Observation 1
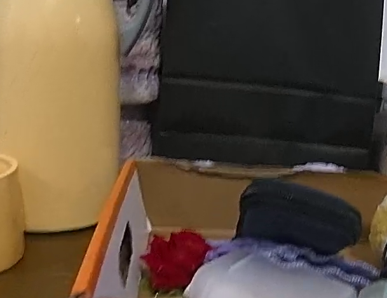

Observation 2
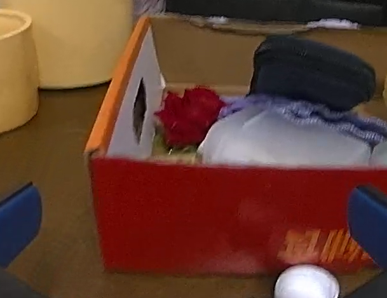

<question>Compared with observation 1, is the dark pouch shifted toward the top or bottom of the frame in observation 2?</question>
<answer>top</answer>
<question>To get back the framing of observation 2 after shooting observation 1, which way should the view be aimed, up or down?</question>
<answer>down</answer>
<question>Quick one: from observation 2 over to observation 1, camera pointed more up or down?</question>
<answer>up</answer>
